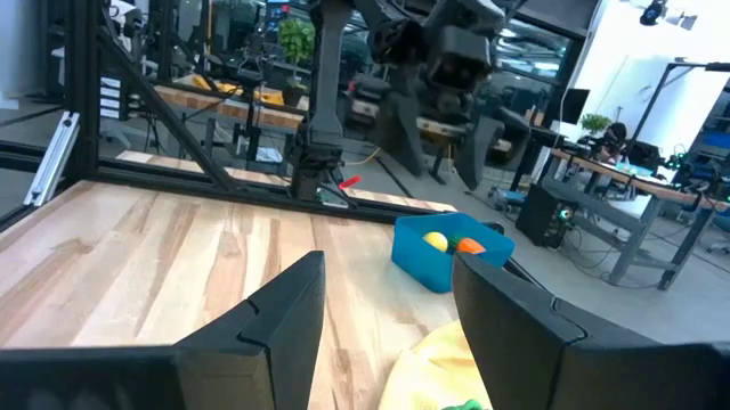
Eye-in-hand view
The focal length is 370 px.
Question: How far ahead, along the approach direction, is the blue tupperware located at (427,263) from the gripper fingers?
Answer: 37.4 cm

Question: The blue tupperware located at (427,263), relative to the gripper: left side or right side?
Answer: right

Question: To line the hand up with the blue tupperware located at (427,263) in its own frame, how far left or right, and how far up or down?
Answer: right by 8.1 cm / down by 21.2 cm

